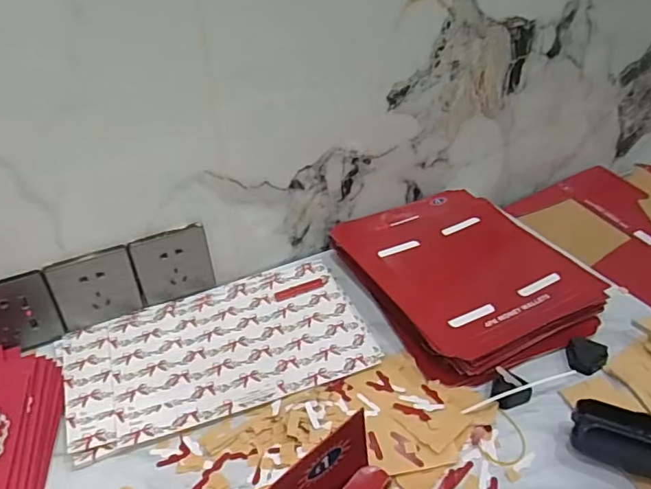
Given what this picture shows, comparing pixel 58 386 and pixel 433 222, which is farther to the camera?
pixel 433 222

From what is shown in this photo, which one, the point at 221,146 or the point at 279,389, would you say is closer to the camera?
the point at 279,389

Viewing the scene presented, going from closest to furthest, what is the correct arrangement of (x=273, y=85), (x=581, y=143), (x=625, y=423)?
(x=625, y=423), (x=273, y=85), (x=581, y=143)

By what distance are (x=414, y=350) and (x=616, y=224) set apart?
42.2 cm

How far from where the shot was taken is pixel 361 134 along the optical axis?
0.668 meters

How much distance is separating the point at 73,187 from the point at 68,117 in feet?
0.235

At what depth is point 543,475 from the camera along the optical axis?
45.5cm

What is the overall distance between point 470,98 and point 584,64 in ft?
0.686

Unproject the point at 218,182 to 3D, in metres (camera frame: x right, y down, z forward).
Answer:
(-0.120, -0.070, 0.611)

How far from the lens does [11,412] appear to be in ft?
1.598

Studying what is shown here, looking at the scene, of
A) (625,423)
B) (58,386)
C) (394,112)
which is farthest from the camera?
(394,112)

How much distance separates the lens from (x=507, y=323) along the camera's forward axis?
1.798ft

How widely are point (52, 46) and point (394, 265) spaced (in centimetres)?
40.6

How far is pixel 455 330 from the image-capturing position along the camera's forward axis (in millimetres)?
545

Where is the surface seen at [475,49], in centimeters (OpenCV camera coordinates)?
(18.9, -24.5, 67.5)

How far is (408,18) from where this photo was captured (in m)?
0.617

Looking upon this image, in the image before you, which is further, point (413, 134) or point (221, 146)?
point (413, 134)

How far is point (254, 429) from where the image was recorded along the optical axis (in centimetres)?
50.2

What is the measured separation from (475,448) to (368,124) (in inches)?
15.25

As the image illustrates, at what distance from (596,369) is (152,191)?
0.493 m

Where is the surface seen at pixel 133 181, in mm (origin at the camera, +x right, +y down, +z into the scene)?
(-199, -65, 567)

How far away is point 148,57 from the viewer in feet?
1.710

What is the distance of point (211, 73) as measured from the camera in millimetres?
558
